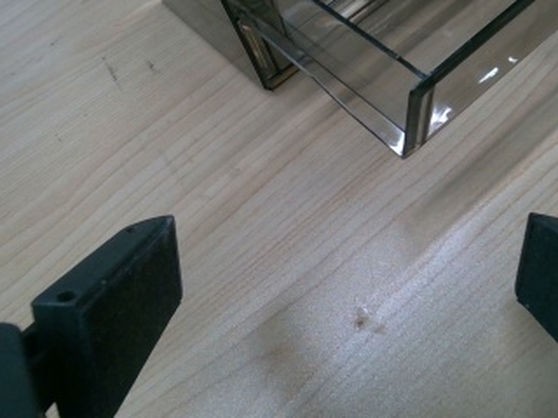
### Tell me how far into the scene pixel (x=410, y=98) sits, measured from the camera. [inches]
3.3

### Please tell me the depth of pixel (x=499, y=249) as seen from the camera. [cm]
11.3

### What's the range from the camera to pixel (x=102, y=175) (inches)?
7.4

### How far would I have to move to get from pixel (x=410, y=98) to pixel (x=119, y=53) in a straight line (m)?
0.207

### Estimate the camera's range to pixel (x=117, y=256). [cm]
6.8

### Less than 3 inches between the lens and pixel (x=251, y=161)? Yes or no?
No

